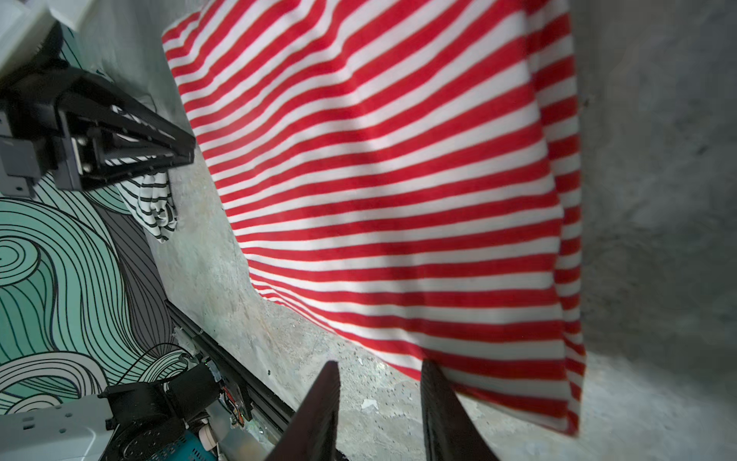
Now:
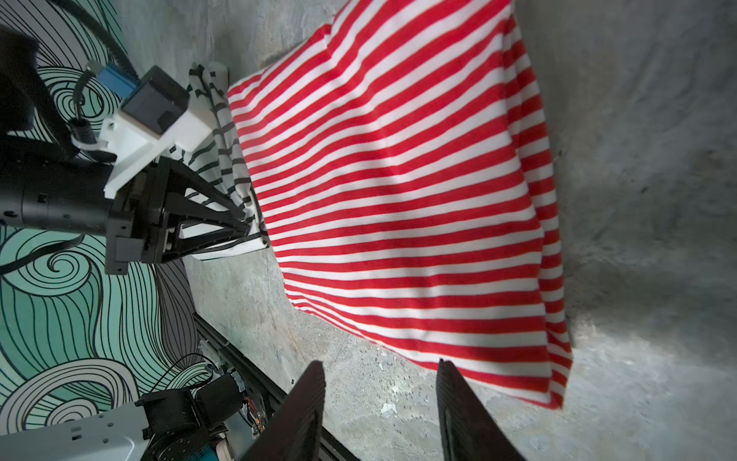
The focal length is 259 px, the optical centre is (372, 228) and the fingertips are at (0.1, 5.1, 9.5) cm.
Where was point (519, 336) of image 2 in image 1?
[528, 346]
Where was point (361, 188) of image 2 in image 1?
[329, 157]
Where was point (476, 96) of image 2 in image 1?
[478, 16]
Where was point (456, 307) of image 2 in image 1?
[446, 307]
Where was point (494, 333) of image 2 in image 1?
[495, 341]
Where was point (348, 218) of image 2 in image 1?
[315, 195]
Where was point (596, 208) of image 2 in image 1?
[631, 177]
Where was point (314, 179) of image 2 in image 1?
[272, 147]
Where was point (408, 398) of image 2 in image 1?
[391, 394]
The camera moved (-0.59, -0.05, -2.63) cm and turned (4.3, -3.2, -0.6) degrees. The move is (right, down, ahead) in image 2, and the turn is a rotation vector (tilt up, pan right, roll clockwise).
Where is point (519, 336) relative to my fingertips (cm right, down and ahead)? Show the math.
Same point in image 1: (528, 346)
Lens distortion: small
Without the rotation = (528, 346) rotated by (-4.3, 3.2, 0.6) degrees = (554, 377)
Shift in y = 377 - 336 = 41 px
Pixels from centre = 377 - 228 = 149 px
Depth = (focal length * move down - pixels from centre * move ahead) / shift = (259 * (-0.05) - 149 * (-2.63)) / 41 = (-12.95 - (-391.87)) / 41 = 378.92 / 41 = 9.2 cm
Right of the camera ≈ 5.3 cm
Down from the camera ≈ 3.6 cm
From the fingertips = (right, down, depth) - fingertips = (5.3, 3.6, 9.2) - (0.1, 5.1, 9.5) = (5.2, -1.5, -0.3) cm
Between the fingers? no
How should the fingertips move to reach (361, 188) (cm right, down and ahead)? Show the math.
Same point in image 1: (329, 157)
Lens distortion: small
Without the rotation = (329, 157) rotated by (-4.3, 3.2, 0.6) degrees = (345, 178)
Shift in x = 345 - 361 = -16 px
Pixels from centre = 345 - 372 = -27 px
Depth = (focal length * move right - pixels from centre * move ahead) / shift = (259 * (-0.59) - (-27) * (-2.63)) / (-16) = (-152.81 - 71.01) / (-16) = -223.82 / (-16) = 14.0 cm
Right of the camera ≈ -0.6 cm
Down from the camera ≈ -2.0 cm
From the fingertips = (right, down, depth) - fingertips = (-0.6, -2.0, 14.0) - (0.1, 5.1, 9.5) = (-0.7, -7.1, 4.5) cm
Between the fingers? no
